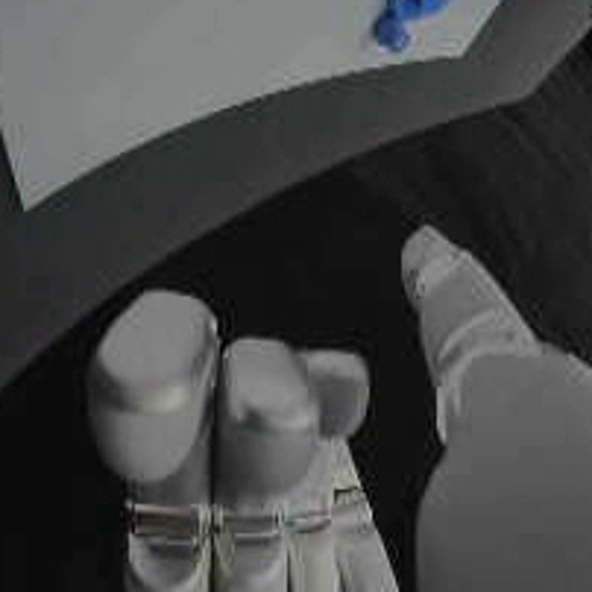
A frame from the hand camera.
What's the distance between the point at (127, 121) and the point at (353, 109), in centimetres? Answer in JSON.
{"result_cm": 21.2}
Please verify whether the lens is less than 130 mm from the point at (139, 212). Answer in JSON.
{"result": false}
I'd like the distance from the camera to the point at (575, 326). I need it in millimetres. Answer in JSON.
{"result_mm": 1033}
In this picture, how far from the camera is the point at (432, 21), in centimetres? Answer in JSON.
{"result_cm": 29.2}
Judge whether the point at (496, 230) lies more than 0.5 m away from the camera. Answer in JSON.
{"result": true}
